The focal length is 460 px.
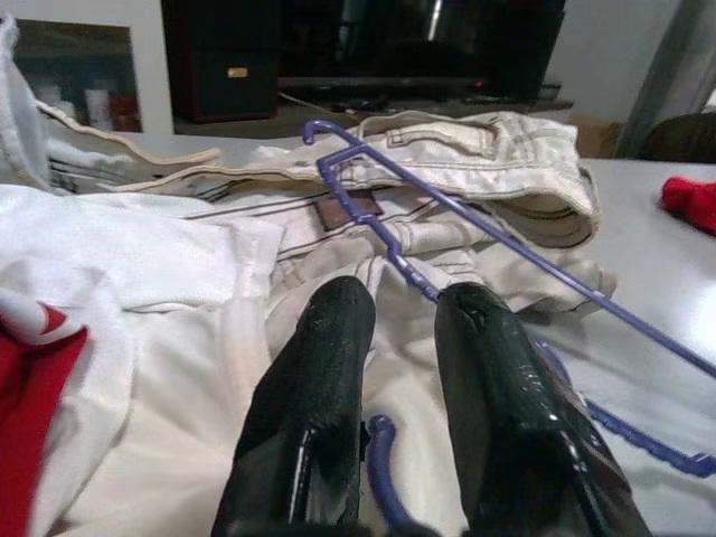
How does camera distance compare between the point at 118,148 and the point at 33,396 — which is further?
the point at 118,148

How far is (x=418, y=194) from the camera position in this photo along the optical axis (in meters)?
0.284

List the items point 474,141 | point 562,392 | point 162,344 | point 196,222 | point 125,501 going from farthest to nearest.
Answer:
1. point 474,141
2. point 196,222
3. point 162,344
4. point 125,501
5. point 562,392

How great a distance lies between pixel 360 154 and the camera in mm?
289

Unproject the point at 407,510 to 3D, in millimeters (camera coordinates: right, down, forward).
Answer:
(15, 74, 140)

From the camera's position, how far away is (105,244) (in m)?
0.205

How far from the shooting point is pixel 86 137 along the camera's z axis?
0.257 meters

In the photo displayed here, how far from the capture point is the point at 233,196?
282 mm

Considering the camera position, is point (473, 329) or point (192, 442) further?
point (192, 442)

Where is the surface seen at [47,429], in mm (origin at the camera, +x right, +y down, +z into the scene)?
(-90, 46, 133)

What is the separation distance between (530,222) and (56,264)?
0.267m

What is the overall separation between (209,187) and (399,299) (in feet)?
0.470

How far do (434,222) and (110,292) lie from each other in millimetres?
174

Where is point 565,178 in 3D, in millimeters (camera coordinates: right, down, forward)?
(136, -60, 300)

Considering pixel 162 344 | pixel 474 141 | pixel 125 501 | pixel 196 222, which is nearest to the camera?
pixel 125 501

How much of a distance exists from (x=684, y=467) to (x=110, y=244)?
266 mm

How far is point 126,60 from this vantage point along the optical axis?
91.9 cm

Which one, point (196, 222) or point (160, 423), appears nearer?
point (160, 423)

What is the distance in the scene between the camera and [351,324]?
0.083 m

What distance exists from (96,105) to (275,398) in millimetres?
1101

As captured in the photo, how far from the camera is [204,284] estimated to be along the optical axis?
0.705 feet

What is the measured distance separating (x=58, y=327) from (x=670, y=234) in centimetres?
53.4

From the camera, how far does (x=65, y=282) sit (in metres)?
0.180
